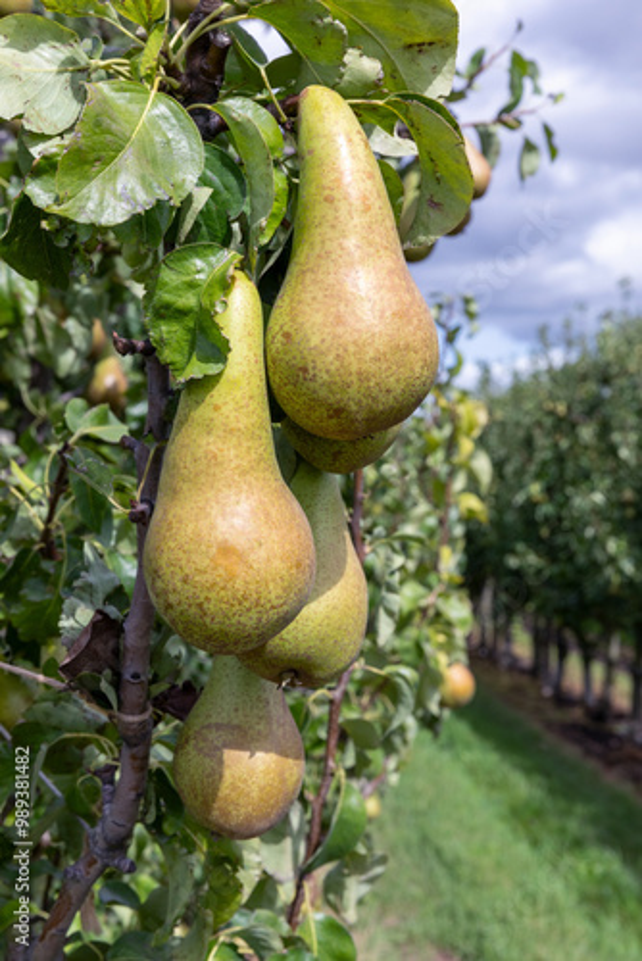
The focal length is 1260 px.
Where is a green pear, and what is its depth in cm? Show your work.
Position in the image: (229, 504)
Opposite edges: (225, 650), (237, 273)
Apparent size = √((237 − 225)² + (650 − 273)²) = 377 px
True size ≈ 12.6 cm
Depth = focal length × true size / apparent size = 1260 × 12.6 / 377 = 42.1 cm
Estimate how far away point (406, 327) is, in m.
0.424
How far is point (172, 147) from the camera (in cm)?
42.4
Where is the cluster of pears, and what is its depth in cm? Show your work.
Position in the image: (277, 525)
Opposite edges: (214, 825), (346, 104)
Apparent size = √((346 − 214)² + (825 − 104)²) = 733 px
True size ≈ 25.2 cm
Depth = focal length × true size / apparent size = 1260 × 25.2 / 733 = 43.3 cm
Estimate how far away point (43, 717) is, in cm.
53.6
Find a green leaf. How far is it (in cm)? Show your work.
Position in the image: (127, 154)
Opposite edges: (62, 214), (181, 108)
Apparent size = √((181 − 62)² + (214 − 108)²) = 159 px
True size ≈ 5.3 cm
Depth = focal length × true size / apparent size = 1260 × 5.3 / 159 = 42.0 cm
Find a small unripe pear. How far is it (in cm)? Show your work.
Position in the image: (239, 754)
Opposite edges: (235, 658), (239, 838)
Apparent size = √((239 − 235)² + (838 − 658)²) = 180 px
True size ≈ 7.1 cm
Depth = focal length × true size / apparent size = 1260 × 7.1 / 180 = 49.7 cm
